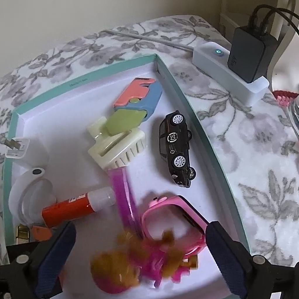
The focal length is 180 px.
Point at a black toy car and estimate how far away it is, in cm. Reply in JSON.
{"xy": [176, 150], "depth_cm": 15.2}
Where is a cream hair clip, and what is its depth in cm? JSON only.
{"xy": [116, 147], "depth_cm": 16.1}
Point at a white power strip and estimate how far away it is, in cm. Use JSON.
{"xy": [228, 72], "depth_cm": 18.6}
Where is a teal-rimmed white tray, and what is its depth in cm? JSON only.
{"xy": [83, 79], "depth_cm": 22.1}
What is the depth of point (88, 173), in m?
0.192
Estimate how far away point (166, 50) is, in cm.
25.4
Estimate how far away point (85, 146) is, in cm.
20.5
